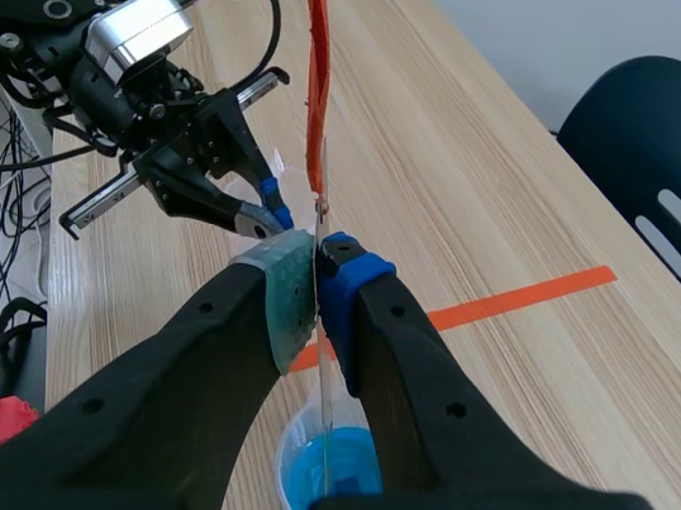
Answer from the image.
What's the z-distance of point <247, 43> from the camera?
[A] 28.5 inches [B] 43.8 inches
A
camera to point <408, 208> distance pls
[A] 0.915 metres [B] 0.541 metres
B
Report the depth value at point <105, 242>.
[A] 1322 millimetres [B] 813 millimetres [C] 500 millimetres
C
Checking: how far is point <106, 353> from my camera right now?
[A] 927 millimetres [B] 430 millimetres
B
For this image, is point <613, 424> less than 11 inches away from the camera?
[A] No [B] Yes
A
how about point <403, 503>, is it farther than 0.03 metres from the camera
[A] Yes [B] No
A
